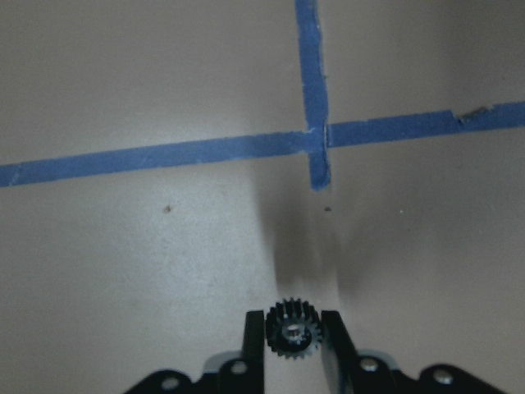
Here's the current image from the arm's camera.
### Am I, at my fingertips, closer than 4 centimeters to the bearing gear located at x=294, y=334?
Yes

